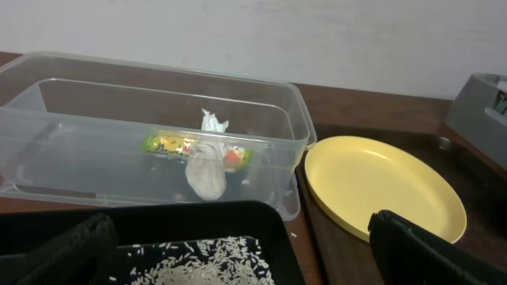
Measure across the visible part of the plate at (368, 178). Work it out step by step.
Real size ≈ 17.5 cm
Edge pixels: (310, 187), (454, 190)
Size in pixels = √((454 − 310)² + (190 − 187)²) = 144 px
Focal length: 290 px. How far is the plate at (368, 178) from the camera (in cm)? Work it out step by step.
Distance = focal length × real size ÷ size in pixels = 290 × 17.5 ÷ 144 = 35.2 cm
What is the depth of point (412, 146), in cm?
45.7
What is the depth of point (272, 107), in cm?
37.1
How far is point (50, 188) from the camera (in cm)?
29.3
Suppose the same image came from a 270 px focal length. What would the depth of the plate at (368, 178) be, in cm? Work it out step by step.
Distance = focal length × real size ÷ size in pixels = 270 × 17.5 ÷ 144 = 32.8 cm
